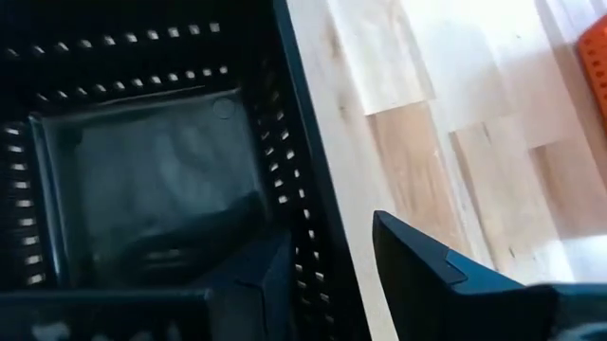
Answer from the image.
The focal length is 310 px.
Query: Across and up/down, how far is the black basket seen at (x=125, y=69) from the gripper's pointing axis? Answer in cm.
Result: Move 9.1 centimetres left and 5.1 centimetres up.
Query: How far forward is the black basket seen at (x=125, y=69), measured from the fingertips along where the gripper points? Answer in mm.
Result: 45 millimetres.
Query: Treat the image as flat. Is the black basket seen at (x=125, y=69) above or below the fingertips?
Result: The black basket seen at (x=125, y=69) appears above the fingertips in the image.
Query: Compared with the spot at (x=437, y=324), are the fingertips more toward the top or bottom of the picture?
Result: The fingertips are nearer the top of the picture than the spot at (x=437, y=324).
